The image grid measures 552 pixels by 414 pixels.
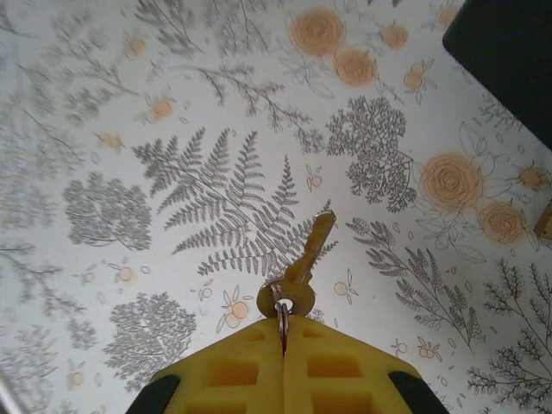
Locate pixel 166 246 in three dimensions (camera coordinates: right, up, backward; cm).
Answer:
(-7.6, -2.7, -23.0)

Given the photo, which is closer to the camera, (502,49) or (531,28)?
(531,28)

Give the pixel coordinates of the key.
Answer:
[302, 263]

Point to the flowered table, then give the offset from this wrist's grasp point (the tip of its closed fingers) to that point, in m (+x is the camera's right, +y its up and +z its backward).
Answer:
[129,112], offset (-0.112, 0.106, -0.157)

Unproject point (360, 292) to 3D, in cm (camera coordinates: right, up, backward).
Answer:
(5.3, -5.6, -21.8)

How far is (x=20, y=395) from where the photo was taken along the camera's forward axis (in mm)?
217

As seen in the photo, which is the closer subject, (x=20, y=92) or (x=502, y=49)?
(x=502, y=49)

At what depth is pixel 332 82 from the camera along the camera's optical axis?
0.246m

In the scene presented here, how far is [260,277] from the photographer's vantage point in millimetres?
223

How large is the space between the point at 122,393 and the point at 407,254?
20.5 centimetres

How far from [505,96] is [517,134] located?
28 mm

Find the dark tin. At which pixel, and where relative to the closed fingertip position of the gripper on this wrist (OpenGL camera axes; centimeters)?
(509, 60), offset (14.3, 12.7, -11.5)

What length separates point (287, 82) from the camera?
248 millimetres

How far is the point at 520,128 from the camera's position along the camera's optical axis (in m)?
0.232

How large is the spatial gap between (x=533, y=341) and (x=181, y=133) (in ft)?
0.885

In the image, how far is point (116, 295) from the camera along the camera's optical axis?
0.225 metres

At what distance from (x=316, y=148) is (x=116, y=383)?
204mm

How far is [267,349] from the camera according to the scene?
0.239 ft

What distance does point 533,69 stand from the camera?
0.199 metres
